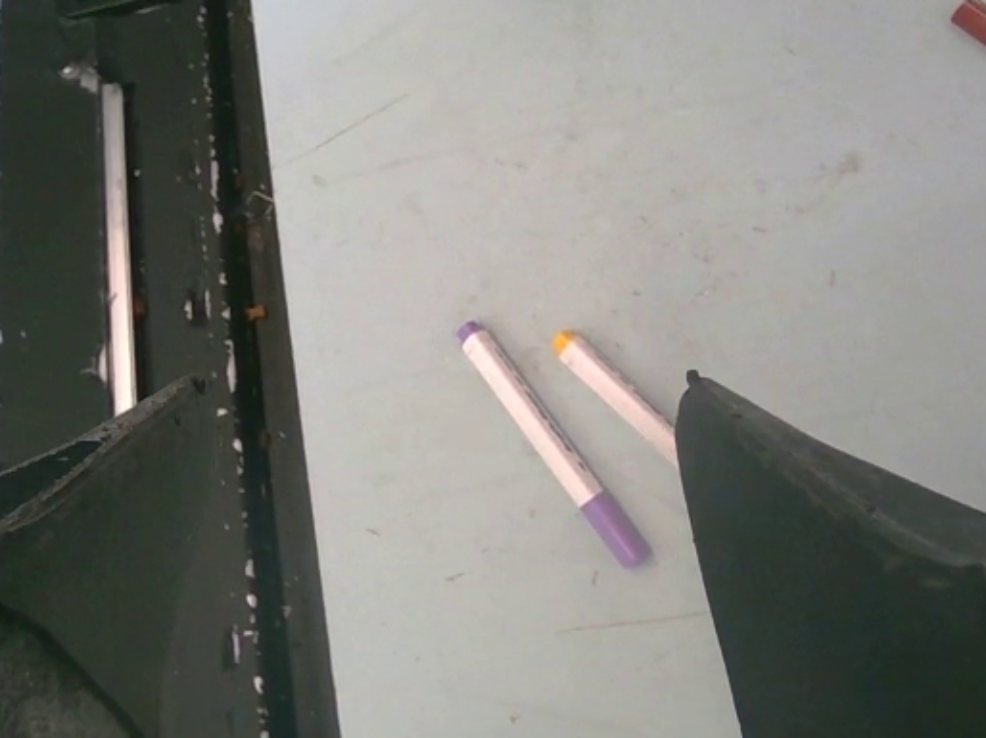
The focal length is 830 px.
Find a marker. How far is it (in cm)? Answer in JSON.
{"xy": [591, 499], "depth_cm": 33.8}
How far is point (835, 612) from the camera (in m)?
0.087
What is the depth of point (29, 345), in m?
0.397
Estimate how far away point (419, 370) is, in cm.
37.3
